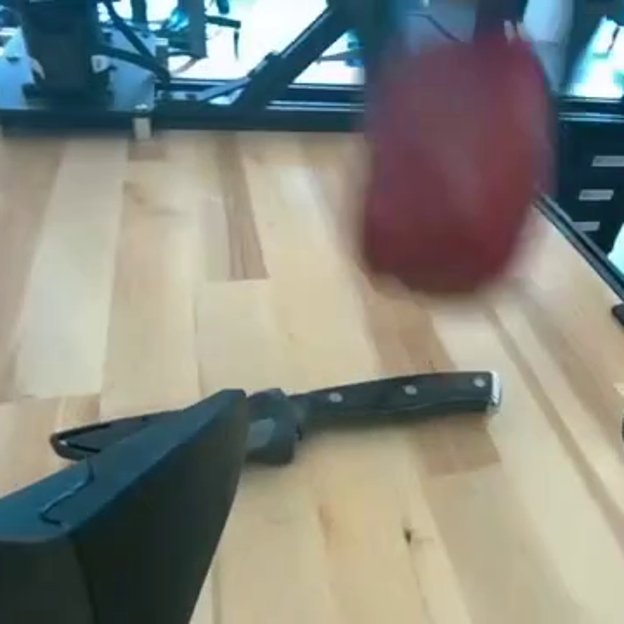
(1) Along the tool's pointing axis, how far past the tip is the knife seen at x=429, y=396, in cm? Reply in plain English.
Solution: Roughly 14.6cm.
